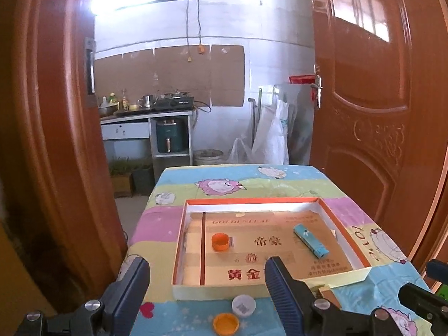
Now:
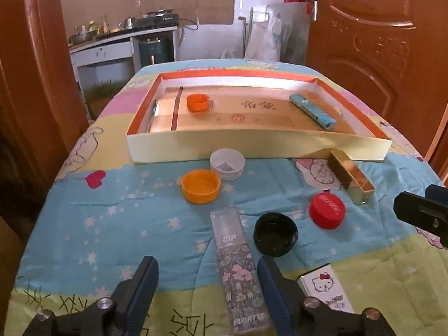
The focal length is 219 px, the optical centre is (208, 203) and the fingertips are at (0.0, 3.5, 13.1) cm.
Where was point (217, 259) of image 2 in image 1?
out of view
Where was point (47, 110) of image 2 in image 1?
[98, 243]
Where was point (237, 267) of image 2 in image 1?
out of view
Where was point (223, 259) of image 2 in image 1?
out of view
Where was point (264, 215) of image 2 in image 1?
out of view
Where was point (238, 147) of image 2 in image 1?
[251, 294]
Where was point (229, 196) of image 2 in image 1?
[244, 330]
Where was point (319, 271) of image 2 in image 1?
out of view
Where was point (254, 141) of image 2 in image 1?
[263, 288]
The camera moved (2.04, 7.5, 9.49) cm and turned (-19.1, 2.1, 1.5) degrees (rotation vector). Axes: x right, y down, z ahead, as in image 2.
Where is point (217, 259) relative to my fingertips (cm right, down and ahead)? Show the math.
In image 1: out of view, so can't triangulate
Estimated depth: about 12.3 cm
Right of the camera = (x - centre x) * depth / focal length = (217 - 208) * 12.3 / 219 = 0.5 cm
Down from the camera = (y - centre y) * depth / focal length = (259 - 203) * 12.3 / 219 = 3.1 cm
Offset = (right, down, depth) - fingertips = (0.5, 3.1, 12.3) - (0.0, 3.5, 13.1) = (0.5, -0.4, -0.8) cm
If I closed now, would that point be between the fingertips? yes
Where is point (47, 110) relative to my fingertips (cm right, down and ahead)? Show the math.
In image 1: (98, 243)
Lens distortion: too large to triangulate
Estimated depth: about 18.3 cm
Right of the camera: about -18.6 cm
Down from the camera: about -10.7 cm
Offset = (right, down, depth) - fingertips = (-18.6, -10.7, 18.3) - (0.0, 3.5, 13.1) = (-18.6, -14.2, 5.2) cm
If I closed now, would that point be between the fingertips? no
